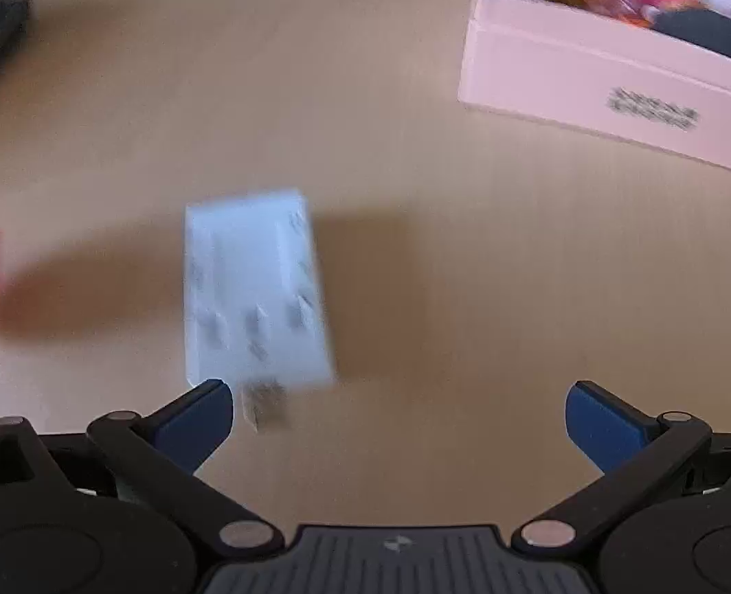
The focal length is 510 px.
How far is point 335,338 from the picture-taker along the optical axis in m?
0.197

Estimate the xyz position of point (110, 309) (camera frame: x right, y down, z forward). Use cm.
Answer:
(-11.2, 0.7, 20.5)

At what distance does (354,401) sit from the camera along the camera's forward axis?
7.27 inches

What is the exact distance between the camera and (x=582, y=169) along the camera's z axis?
0.237 m

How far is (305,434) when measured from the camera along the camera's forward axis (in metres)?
0.179

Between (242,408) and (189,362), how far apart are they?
0.092 ft

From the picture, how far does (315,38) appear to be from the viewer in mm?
295

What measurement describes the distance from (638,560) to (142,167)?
0.264m

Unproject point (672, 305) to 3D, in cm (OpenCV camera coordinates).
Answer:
(13.5, 0.6, 19.9)

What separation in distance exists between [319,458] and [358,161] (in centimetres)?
13.9

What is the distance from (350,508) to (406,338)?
68mm

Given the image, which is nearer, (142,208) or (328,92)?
(142,208)

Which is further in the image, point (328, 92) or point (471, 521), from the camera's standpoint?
point (328, 92)

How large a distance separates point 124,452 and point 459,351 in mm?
141

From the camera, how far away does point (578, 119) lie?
25.1cm

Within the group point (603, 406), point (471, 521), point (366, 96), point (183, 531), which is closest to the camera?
point (183, 531)

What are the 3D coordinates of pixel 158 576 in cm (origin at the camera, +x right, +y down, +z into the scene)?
(-2.5, 3.3, 5.0)

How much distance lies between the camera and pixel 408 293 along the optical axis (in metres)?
0.206

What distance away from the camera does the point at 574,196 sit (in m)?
0.229

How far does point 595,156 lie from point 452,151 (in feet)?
0.254

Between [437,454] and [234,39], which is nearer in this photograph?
[437,454]

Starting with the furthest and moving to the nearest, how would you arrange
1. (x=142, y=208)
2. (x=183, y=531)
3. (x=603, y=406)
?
(x=142, y=208) → (x=603, y=406) → (x=183, y=531)

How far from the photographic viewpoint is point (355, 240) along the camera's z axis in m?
0.218
